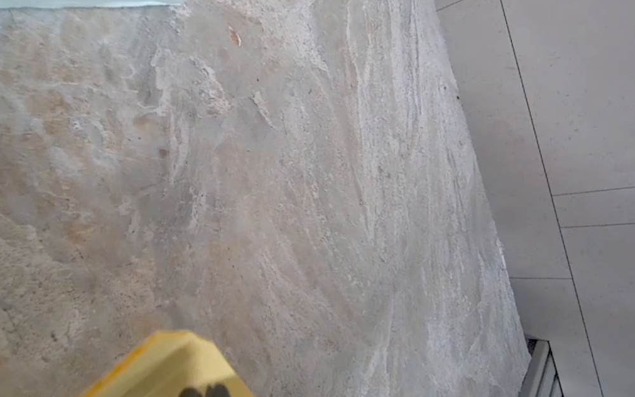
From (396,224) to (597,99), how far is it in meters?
0.312

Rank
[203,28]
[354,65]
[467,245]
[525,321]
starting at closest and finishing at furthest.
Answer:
1. [203,28]
2. [354,65]
3. [467,245]
4. [525,321]

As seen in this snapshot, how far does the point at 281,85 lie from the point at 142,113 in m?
0.110

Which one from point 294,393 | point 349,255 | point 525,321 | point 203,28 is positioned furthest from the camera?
point 525,321

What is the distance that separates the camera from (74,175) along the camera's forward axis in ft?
0.502

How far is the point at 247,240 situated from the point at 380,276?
0.142 m

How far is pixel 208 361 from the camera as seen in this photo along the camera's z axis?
11.8 centimetres

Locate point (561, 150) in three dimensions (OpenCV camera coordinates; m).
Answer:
(0.266, -0.055, 0.579)

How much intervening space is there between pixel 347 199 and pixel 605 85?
1.214 feet

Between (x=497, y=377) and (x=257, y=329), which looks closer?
(x=257, y=329)

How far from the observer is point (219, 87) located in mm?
226

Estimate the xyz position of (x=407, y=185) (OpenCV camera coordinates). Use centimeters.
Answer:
(7.1, -1.1, 40.1)

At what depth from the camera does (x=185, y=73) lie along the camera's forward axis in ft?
0.679

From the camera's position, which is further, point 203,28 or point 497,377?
point 497,377

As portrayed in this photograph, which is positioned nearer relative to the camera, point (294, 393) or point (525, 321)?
point (294, 393)

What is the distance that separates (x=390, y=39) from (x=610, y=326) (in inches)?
17.11

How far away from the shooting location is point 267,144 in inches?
10.02

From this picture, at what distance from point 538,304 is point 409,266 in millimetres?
339

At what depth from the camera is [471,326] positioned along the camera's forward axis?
0.475 m

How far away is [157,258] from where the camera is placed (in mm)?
183

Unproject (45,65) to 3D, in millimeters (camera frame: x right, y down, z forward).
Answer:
(-108, -50, 146)

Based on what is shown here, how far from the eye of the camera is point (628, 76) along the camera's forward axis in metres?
0.530

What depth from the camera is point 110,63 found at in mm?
171
